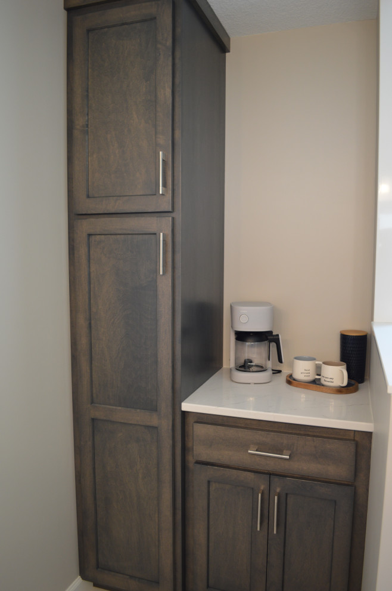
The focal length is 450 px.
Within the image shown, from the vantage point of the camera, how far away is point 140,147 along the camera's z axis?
5.32ft

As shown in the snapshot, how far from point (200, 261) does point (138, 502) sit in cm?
97

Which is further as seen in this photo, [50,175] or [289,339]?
[289,339]

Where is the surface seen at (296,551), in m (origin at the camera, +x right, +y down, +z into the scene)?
(0.35, 0.89, 1.56)

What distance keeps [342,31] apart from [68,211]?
1394 millimetres

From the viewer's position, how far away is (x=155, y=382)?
5.49ft

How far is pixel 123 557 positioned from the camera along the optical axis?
1.78 m

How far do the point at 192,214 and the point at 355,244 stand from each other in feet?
2.51

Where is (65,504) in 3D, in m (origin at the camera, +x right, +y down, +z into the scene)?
(-0.51, 0.82, 1.76)

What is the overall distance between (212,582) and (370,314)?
1.25 metres

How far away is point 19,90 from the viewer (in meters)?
1.47

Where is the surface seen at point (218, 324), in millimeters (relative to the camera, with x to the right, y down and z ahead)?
(108, 136, 2125)

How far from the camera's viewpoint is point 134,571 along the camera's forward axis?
1.77 meters

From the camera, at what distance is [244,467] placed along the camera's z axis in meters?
1.62

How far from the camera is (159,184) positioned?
1584 mm

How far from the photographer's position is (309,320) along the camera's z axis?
81.6 inches

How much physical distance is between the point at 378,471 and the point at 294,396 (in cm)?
58

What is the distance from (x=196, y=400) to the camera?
5.53 ft

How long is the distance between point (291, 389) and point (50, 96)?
4.74ft

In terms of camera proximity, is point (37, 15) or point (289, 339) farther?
point (289, 339)
